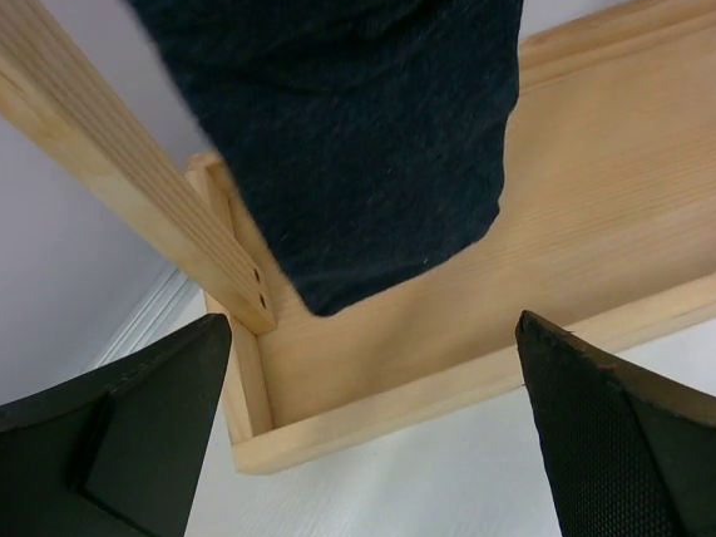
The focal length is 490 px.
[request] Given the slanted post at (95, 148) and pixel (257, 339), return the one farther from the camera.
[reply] Pixel (257, 339)
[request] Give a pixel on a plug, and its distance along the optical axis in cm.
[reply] This photo doesn't show any plug.
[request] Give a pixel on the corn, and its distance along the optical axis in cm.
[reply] This photo doesn't show any corn.
